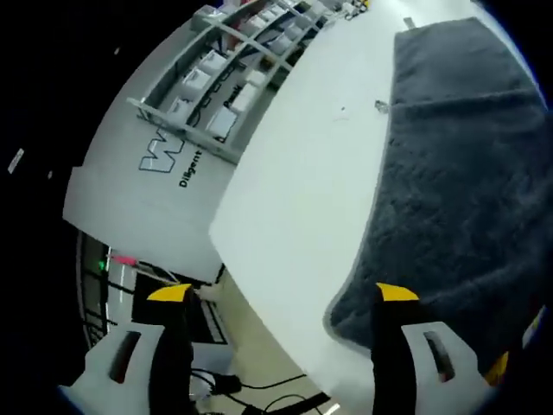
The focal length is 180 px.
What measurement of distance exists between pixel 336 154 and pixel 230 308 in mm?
2143

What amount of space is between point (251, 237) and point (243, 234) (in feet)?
0.171

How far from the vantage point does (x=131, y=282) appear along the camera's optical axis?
2.174 metres

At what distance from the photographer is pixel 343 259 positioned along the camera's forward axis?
0.241 m

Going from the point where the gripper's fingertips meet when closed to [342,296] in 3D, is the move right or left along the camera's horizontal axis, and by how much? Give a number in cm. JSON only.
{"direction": "right", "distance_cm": 8.3}

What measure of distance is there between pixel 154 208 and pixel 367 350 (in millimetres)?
2524

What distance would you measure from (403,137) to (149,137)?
2636 millimetres

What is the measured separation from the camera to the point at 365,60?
0.358 metres

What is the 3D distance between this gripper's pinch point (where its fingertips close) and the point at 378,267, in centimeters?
13.6

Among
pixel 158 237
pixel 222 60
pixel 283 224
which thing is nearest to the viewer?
pixel 283 224

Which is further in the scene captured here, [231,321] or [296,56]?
[296,56]

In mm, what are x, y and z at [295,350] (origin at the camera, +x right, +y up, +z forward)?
(25, -229, 226)

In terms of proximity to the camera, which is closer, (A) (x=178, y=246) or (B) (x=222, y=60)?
(B) (x=222, y=60)

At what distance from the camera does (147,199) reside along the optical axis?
192.3cm

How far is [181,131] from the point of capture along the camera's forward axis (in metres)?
2.025

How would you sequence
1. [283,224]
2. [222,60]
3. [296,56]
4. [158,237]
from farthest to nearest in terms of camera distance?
1. [296,56]
2. [158,237]
3. [222,60]
4. [283,224]

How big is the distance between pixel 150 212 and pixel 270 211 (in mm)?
2224

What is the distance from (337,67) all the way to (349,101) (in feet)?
0.855

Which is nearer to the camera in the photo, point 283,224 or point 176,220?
point 283,224

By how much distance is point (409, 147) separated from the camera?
0.667 feet

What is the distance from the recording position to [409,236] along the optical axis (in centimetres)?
16.9

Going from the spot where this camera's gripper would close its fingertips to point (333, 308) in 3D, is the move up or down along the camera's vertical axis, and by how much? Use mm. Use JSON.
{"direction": "down", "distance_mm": 79}

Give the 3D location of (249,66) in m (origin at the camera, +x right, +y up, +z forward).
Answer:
(-0.491, 2.290, 2.310)

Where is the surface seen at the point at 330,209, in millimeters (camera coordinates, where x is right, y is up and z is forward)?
(85, -4, 298)

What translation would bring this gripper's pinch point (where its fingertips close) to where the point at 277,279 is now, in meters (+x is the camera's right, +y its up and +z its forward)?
(-0.001, -0.089, 0.208)

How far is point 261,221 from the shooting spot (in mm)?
470

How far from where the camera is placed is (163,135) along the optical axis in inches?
76.84
